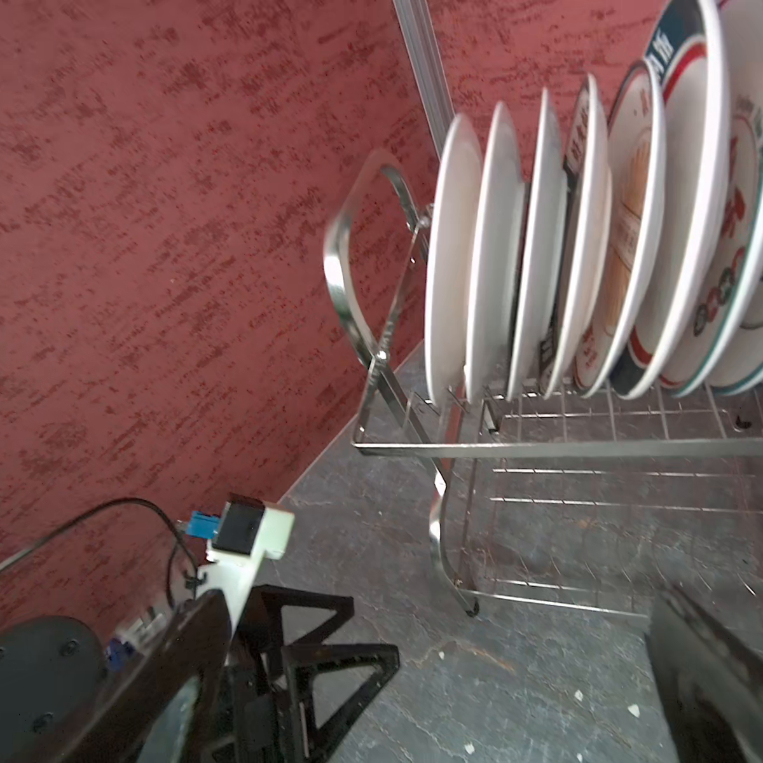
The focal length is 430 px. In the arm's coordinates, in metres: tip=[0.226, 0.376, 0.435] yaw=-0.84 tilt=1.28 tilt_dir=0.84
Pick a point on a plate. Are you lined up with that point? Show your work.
Plate: pixel (684, 54)
Spot straight below the gripper: below the image
Error right in the image ≈ 0.148 m
Error up in the image ≈ 0.237 m
Image right, in the arm's axes = (cos(yaw), sin(yaw)) = (cos(-0.84), sin(-0.84)) = (0.667, -0.745)
Image up, in the arm's axes = (-sin(yaw), cos(yaw)) = (0.745, 0.667)
Move = error right × image right + error up × image up = 0.148 × (0.667, -0.745) + 0.237 × (0.745, 0.667) = (0.275, 0.048) m
Target = tip + move = (0.226, 0.376) + (0.275, 0.048) = (0.501, 0.424) m
Length of the move = √(0.275² + 0.048²) = 0.279 m
Lined up (within 0.02 m)? 0.279 ≥ 0.02, so no
